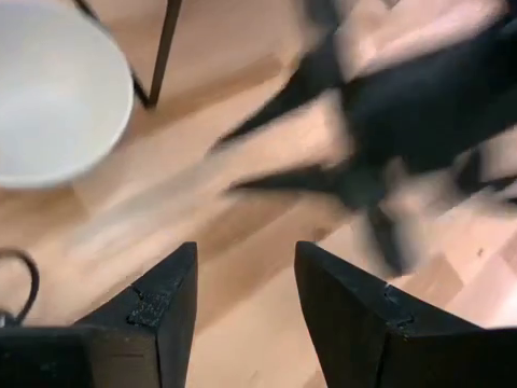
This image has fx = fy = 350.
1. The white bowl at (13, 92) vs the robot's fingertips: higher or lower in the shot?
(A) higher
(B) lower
A
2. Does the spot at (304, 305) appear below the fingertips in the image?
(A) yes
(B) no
A
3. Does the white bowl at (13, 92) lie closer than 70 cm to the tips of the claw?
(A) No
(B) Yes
B
